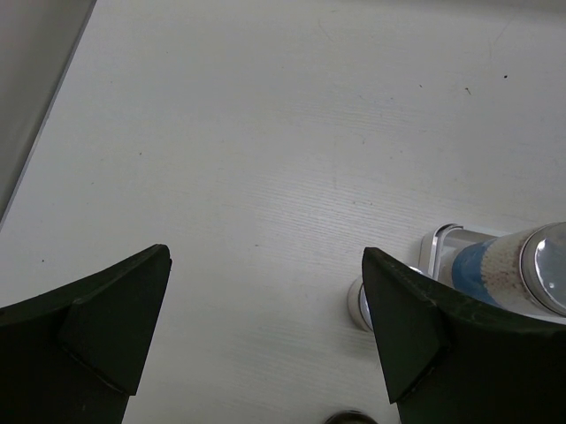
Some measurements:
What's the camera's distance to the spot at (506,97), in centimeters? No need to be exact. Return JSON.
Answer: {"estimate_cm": 40}
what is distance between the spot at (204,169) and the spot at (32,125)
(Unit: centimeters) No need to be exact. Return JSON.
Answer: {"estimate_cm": 26}
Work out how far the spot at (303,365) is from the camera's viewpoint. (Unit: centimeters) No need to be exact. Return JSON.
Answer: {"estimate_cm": 35}
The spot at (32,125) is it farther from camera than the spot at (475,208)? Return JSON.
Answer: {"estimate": true}
